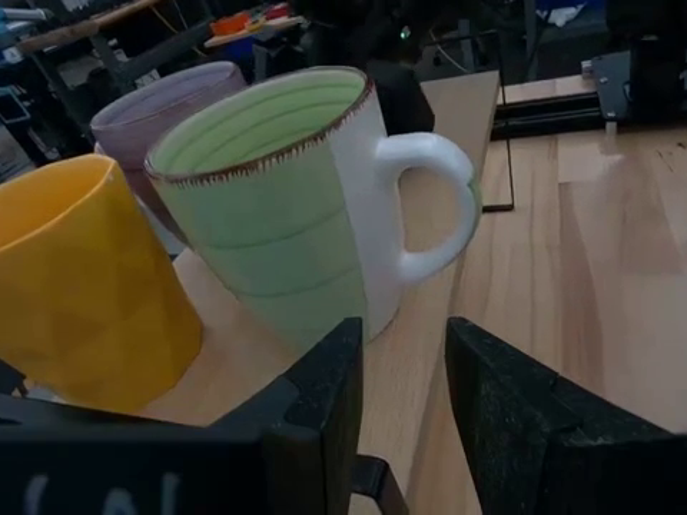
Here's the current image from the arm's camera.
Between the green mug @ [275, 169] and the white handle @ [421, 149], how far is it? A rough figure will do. around 5 cm
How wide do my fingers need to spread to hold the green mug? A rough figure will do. around 11 cm
